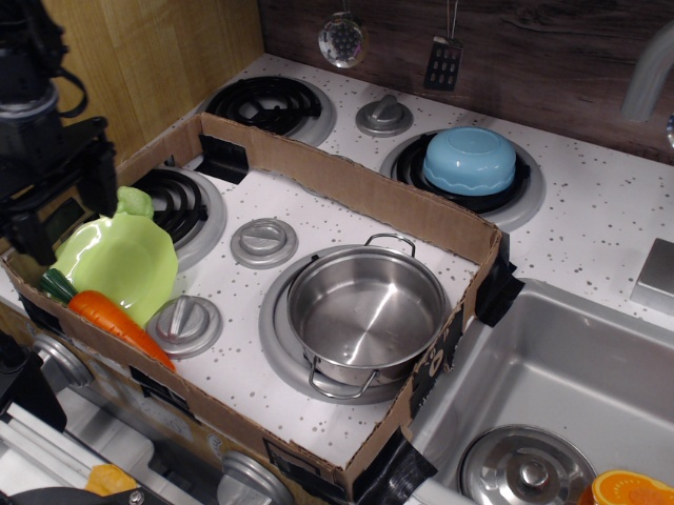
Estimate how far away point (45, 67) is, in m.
0.35
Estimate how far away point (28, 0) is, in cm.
31.6
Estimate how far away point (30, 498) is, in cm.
27.1
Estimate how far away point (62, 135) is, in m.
0.38
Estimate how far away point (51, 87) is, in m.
0.37
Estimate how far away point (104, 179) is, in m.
0.43
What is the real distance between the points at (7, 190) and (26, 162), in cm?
2.0
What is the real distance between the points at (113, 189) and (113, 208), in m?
0.02
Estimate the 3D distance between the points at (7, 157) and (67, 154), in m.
0.03
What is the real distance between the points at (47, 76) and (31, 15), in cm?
4.2
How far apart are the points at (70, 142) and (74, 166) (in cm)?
1.8
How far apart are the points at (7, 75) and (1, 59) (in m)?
0.009
